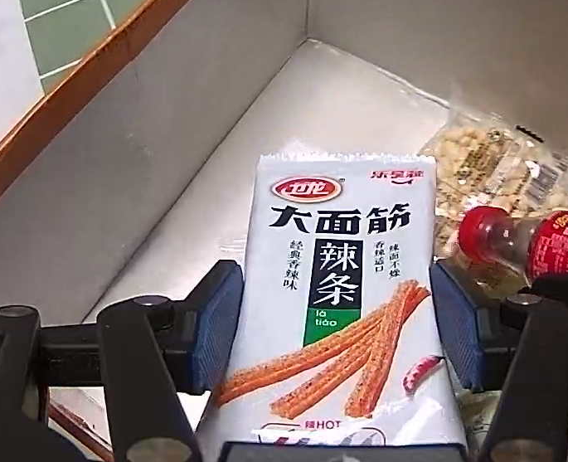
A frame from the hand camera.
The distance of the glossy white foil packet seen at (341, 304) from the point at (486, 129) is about six inches.
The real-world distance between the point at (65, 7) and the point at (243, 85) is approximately five inches.
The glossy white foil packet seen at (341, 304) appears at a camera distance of six inches.
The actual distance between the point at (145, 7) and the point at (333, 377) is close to five inches.
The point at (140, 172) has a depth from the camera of nine inches.
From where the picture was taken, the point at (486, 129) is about eleven inches away.
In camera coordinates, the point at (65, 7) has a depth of thirteen inches.
